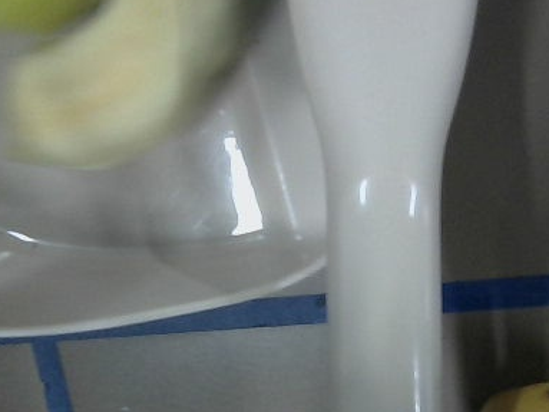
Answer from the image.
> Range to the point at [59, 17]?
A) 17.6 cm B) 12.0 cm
A
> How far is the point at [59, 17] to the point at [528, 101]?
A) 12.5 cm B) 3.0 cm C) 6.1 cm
A
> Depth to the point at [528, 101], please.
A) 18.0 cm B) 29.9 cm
A
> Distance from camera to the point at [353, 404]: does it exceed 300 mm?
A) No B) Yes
A
